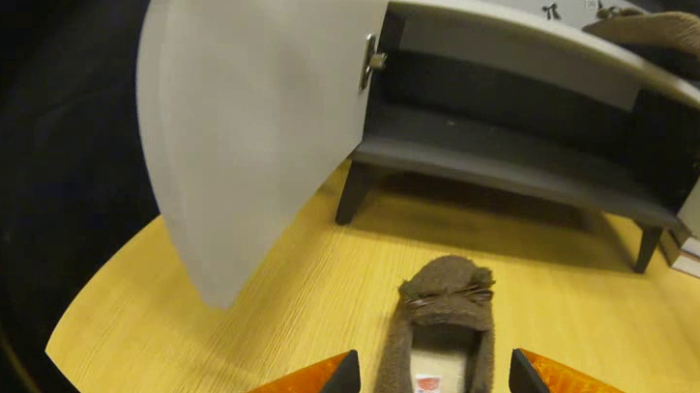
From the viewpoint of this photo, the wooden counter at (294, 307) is 29 centimeters away.
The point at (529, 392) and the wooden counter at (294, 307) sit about 25 centimeters from each other.
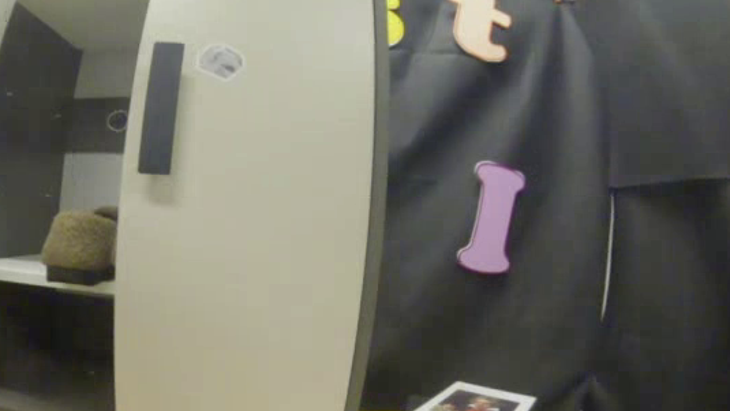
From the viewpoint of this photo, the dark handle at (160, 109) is 37 centimeters away.
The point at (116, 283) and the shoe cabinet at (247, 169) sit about 18 centimeters from each other.
